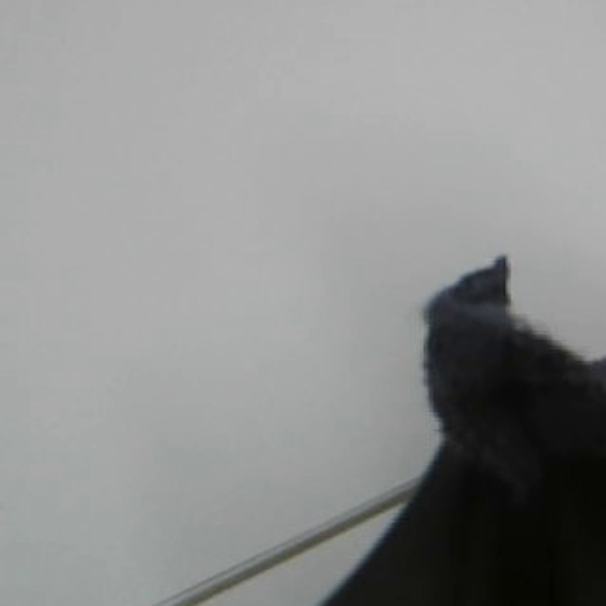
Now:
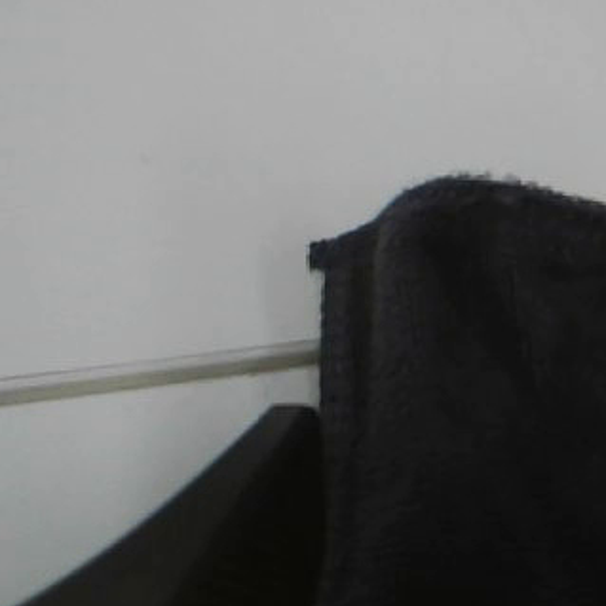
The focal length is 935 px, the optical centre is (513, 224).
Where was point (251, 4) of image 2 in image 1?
[52, 321]
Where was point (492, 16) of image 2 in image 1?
[239, 267]
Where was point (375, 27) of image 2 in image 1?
[150, 308]
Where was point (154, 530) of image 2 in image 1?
on the gripper
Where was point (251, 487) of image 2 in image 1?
on the gripper
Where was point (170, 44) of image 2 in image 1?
out of view
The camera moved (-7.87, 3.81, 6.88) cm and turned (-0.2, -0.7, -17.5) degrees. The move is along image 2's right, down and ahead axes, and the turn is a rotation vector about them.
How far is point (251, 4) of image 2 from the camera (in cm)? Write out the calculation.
Match in image 1: (52, 321)
Lens distortion: small
Corrected for the turn = (52, 321) rotated by (0.2, 0.7, 17.5) degrees = (59, 177)
Shift in x = 59 - 251 = -192 px
Pixels from centre = 59 - 513 = -454 px
Depth = (focal length * move right - pixels from centre * move ahead) / shift = (935 * (-7.87) - (-454) * 6.88) / (-192) = (-7358.45 - (-3123.52)) / (-192) = -4234.93 / (-192) = 22.1 cm
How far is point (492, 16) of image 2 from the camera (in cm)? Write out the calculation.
Match in image 1: (239, 267)
Lens distortion: small
Corrected for the turn = (239, 267) rotated by (0.2, 0.7, 17.5) degrees = (251, 181)
Shift in x = 251 - 492 = -241 px
Pixels from centre = 251 - 513 = -262 px
Depth = (focal length * move right - pixels from centre * move ahead) / shift = (935 * (-7.87) - (-262) * 6.88) / (-241) = (-7358.45 - (-1802.56)) / (-241) = -5555.89 / (-241) = 23.1 cm
